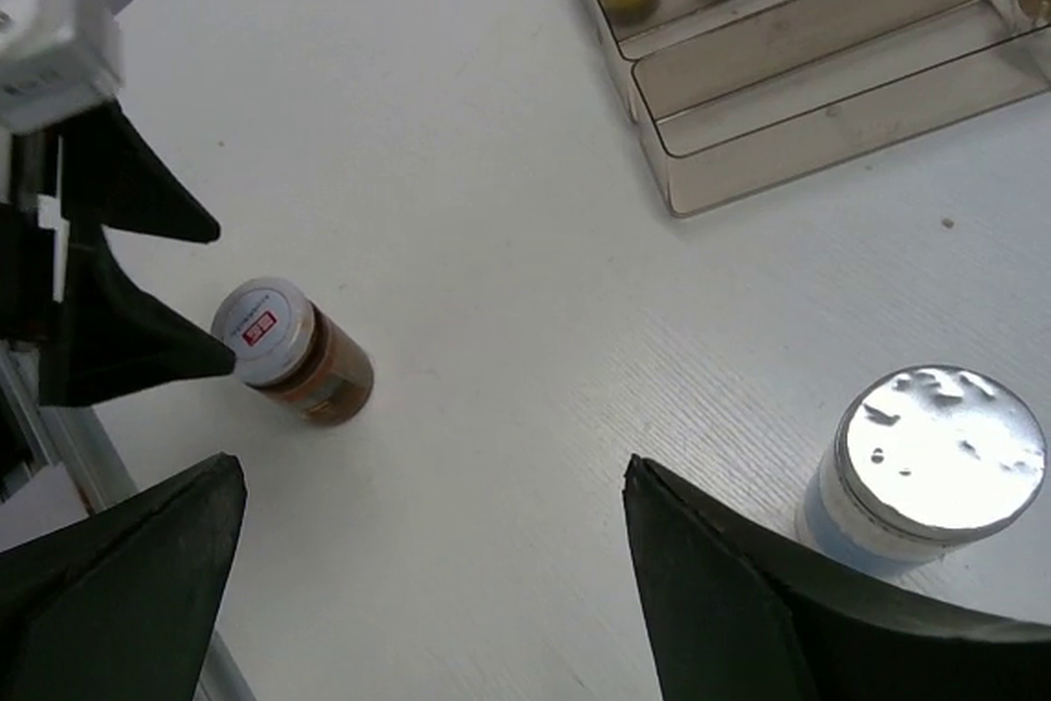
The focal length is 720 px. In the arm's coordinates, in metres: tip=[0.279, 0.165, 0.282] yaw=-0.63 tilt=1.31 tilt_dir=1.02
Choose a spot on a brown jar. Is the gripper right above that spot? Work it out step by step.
Brown jar: pixel (294, 355)
Going straight down, the gripper lands at: (595, 614)
Offset right in the picture ≈ -0.144 m
Offset up in the picture ≈ 0.131 m
Picture right, in the arm's axes = (cos(yaw), sin(yaw)) = (cos(-0.63), sin(-0.63)) = (0.808, -0.589)
Picture up, in the arm's axes = (-sin(yaw), cos(yaw)) = (0.589, 0.808)
Move = offset right × picture right + offset up × picture up = -0.144 × (0.808, -0.589) + 0.131 × (0.589, 0.808) = (-0.039, 0.191) m
New position = tip + move = (0.279, 0.165) + (-0.039, 0.191) = (0.240, 0.356) m
Distance to move = √((-0.039)² + 0.191²) = 0.195 m
Lined up (within 0.02 m)? 0.195 ≥ 0.02, so no
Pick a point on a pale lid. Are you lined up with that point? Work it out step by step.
Pale lid: pixel (266, 322)
Going straight down, the gripper lands at: (595, 614)
Offset right in the picture ≈ -0.160 m
Offset up in the picture ≈ 0.151 m
Picture right, in the arm's axes = (cos(yaw), sin(yaw)) = (cos(-0.63), sin(-0.63)) = (0.808, -0.589)
Picture up, in the arm's axes = (-sin(yaw), cos(yaw)) = (0.589, 0.808)
Move = offset right × picture right + offset up × picture up = -0.160 × (0.808, -0.589) + 0.151 × (0.589, 0.808) = (-0.040, 0.216) m
New position = tip + move = (0.279, 0.165) + (-0.040, 0.216) = (0.239, 0.381) m
Distance to move = √((-0.040)² + 0.216²) = 0.220 m
Lined up (within 0.02 m)? 0.220 ≥ 0.02, so no
